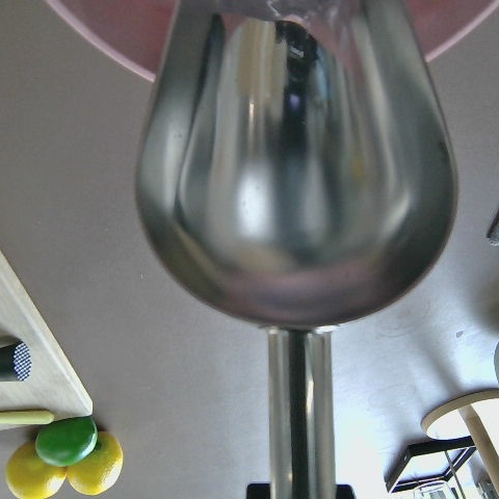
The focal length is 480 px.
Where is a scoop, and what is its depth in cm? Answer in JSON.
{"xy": [296, 182], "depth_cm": 11.7}
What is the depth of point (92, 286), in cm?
40.0
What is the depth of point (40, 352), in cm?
42.8
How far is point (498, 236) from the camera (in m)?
0.434
